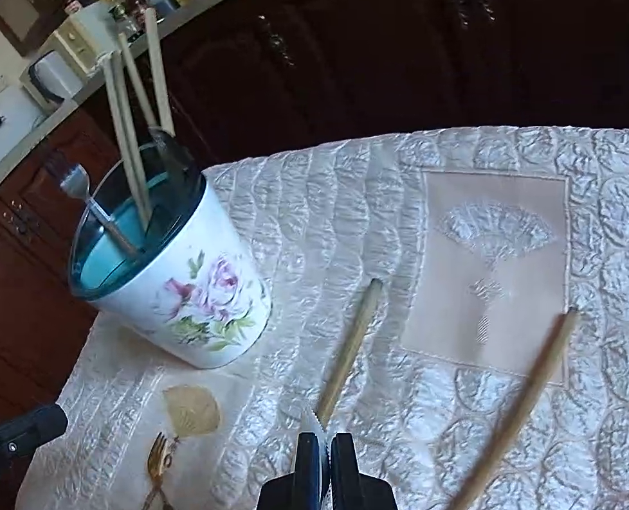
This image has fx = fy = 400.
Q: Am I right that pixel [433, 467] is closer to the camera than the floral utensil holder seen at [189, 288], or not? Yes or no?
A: Yes
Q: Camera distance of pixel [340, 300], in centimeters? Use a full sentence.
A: From where the picture was taken, pixel [340, 300] is about 27.1 cm away.
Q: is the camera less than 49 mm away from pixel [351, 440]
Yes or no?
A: No
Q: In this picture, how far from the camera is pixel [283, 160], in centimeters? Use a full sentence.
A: The range from the camera to pixel [283, 160] is 35.1 cm.
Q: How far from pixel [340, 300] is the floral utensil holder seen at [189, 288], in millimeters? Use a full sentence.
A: The distance separating the floral utensil holder seen at [189, 288] and pixel [340, 300] is roughly 102 mm.
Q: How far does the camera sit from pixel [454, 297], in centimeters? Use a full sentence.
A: Pixel [454, 297] has a depth from the camera of 22.7 cm.
